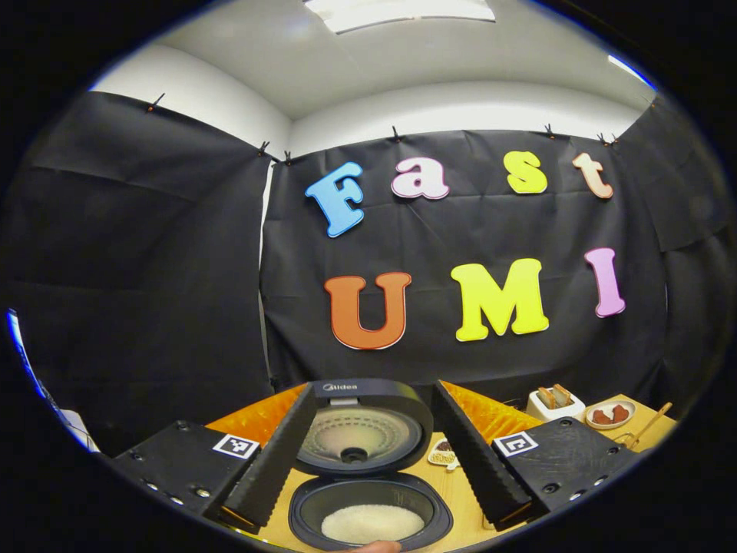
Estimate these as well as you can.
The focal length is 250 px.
| farther one between the surface at (387, 262) and the surface at (419, 126) | the surface at (419, 126) |
| lens-to-surface at (500, 139) distance | 31 inches |
| depth to the surface at (299, 326) | 34 inches |
| the surface at (401, 279) range from camera | 32 inches |
| the surface at (412, 309) range from camera | 31 inches |
